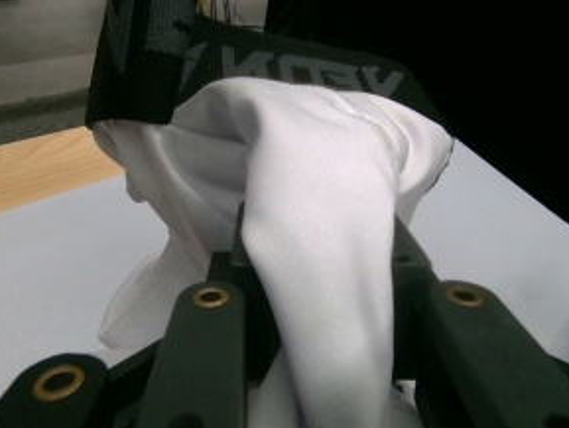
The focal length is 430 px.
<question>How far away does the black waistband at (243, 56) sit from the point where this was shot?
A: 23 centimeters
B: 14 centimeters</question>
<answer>B</answer>
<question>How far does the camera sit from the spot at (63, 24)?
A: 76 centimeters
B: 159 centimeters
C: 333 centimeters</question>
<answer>B</answer>
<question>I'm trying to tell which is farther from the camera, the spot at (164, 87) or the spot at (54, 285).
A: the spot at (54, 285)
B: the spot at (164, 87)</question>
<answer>A</answer>
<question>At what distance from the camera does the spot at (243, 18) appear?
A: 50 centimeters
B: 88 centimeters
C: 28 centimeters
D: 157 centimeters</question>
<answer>D</answer>
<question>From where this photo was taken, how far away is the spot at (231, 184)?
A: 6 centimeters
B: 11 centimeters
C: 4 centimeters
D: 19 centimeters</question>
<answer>B</answer>
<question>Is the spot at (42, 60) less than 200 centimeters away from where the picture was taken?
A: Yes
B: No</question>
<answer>A</answer>
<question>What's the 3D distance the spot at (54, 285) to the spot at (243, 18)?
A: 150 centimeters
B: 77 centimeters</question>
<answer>A</answer>
